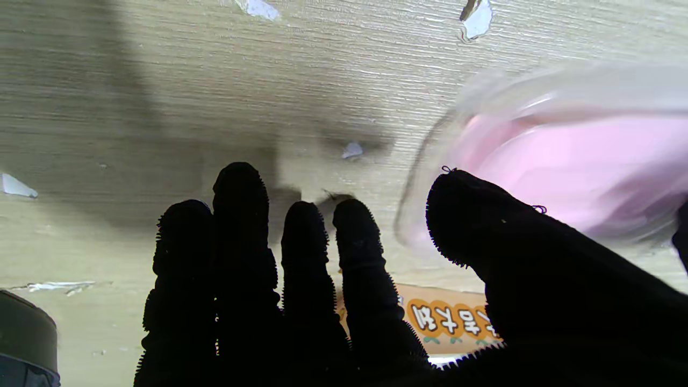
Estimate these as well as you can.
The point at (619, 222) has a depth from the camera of 18.6 cm.
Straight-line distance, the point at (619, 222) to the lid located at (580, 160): 8.9 cm.
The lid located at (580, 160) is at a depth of 13.8 cm.
